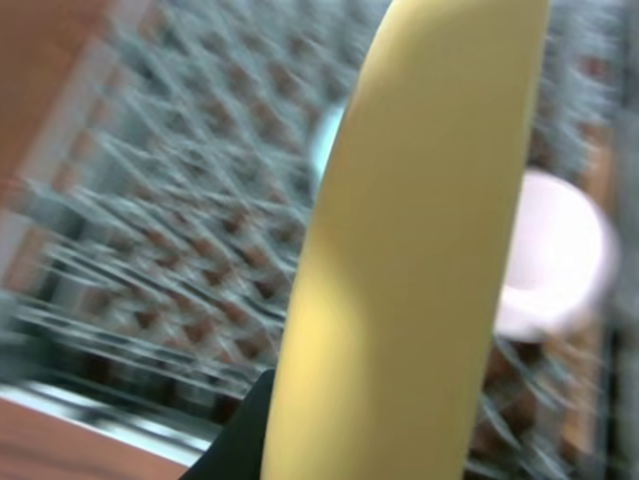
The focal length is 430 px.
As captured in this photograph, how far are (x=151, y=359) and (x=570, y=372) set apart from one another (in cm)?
33.2

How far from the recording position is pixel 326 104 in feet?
1.44

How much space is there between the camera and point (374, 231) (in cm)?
6.4

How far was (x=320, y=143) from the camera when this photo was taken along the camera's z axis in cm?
42.5

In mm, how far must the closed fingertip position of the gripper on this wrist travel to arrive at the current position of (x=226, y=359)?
284

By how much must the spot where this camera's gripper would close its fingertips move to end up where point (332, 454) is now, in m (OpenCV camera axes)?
(0.005, -0.005, -0.036)

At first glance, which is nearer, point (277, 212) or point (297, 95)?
point (277, 212)

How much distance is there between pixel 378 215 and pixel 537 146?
0.37 meters

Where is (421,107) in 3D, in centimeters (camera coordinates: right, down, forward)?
(1.6, -2.0, 6.7)

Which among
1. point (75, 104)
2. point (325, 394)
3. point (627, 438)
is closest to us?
point (325, 394)

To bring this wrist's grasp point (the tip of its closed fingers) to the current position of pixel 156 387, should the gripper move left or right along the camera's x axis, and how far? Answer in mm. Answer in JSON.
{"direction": "left", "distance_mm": 137}

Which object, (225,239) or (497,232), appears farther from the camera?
(225,239)

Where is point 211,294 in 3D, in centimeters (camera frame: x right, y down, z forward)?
(-9.7, 4.8, 38.5)

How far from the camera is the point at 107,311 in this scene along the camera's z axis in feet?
1.29

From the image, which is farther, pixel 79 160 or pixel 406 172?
pixel 79 160

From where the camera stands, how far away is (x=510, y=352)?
0.33 meters

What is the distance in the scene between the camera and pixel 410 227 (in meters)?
0.06

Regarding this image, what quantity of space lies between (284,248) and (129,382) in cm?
17.8

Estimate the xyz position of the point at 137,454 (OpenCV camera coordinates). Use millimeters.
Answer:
(-155, 182, 362)

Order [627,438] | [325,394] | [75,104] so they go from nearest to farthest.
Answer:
[325,394] < [627,438] < [75,104]

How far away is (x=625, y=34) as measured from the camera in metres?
0.38

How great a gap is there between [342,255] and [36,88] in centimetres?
66.0

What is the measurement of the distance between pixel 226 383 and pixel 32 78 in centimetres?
49.3

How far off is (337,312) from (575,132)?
0.41m

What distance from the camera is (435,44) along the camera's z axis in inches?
2.75

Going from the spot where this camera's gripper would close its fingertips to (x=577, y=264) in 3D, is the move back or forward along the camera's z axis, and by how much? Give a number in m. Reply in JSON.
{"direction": "forward", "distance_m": 0.170}

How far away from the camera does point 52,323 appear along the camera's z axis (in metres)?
0.38
